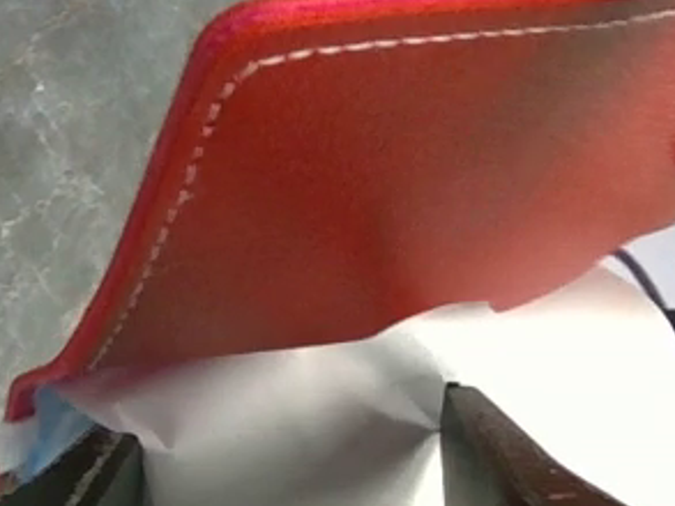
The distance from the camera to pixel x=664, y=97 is 0.116 metres.
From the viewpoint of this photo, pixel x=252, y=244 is 0.105 metres away.
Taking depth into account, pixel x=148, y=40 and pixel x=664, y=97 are 0.315 metres apart.
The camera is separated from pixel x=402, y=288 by 0.129 metres.
